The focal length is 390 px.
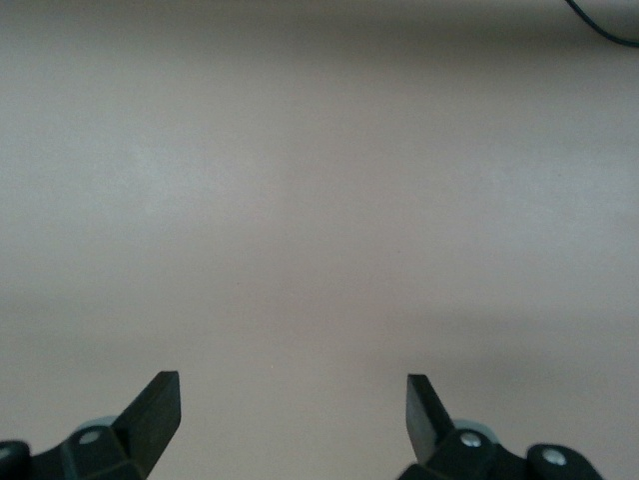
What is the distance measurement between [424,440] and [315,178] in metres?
0.436

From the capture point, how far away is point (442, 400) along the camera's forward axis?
53.7 cm

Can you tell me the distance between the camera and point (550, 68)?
1.705ft

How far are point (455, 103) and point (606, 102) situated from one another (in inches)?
8.08

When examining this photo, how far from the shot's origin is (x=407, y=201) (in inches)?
20.81

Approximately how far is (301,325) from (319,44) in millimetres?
385

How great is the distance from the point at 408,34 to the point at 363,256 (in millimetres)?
307

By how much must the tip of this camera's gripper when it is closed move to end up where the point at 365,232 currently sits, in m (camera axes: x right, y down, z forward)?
(0.071, -0.072, 0.367)

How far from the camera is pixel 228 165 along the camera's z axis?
0.529 meters

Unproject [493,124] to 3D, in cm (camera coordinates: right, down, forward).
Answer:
(23.4, -15.9, 52.3)

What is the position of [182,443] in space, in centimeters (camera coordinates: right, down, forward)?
(-19.9, 28.7, 54.5)

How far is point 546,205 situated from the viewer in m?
0.527

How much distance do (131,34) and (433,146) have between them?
44.1 centimetres

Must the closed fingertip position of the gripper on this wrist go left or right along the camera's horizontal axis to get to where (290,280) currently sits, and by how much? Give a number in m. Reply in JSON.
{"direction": "left", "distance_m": 0.033}

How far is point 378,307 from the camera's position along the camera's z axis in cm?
53.4

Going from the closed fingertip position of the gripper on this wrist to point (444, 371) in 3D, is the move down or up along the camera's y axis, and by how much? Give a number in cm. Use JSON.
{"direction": "down", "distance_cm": 12.1}

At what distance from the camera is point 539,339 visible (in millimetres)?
533

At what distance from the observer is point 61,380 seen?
54.3 centimetres

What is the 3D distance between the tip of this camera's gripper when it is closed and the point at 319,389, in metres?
0.404

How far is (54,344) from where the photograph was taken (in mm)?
541

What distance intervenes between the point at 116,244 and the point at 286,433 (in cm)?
35.6

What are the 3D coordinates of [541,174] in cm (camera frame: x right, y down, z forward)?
(30.1, -9.2, 52.5)
